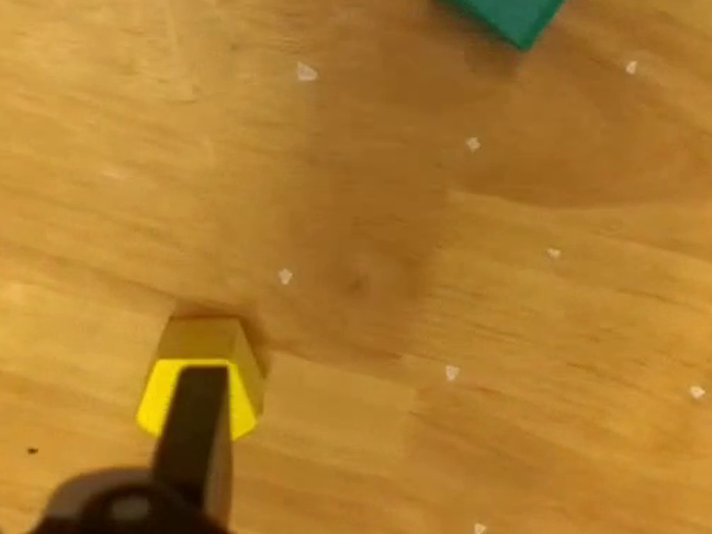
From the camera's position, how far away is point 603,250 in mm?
396

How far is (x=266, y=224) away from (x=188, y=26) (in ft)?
0.249

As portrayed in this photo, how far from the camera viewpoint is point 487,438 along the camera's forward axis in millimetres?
417

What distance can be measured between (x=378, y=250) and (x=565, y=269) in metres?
0.072

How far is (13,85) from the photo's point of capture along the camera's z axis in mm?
370

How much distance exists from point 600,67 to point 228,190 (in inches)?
5.56

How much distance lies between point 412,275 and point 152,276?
0.324ft

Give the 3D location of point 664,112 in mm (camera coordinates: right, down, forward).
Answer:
(112, -56, 383)

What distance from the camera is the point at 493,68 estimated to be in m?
0.375

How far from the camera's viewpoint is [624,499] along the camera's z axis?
0.428m

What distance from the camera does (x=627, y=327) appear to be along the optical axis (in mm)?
406

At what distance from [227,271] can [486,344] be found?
10.4 centimetres

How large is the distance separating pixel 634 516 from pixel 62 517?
0.356 meters

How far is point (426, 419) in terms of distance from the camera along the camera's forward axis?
413 millimetres

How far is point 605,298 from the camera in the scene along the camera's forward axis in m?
0.402

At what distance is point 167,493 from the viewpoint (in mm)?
115

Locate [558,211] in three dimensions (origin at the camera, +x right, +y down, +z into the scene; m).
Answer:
(0.075, -0.020, 0.391)

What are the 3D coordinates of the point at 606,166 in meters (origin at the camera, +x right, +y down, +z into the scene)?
(0.092, -0.037, 0.388)
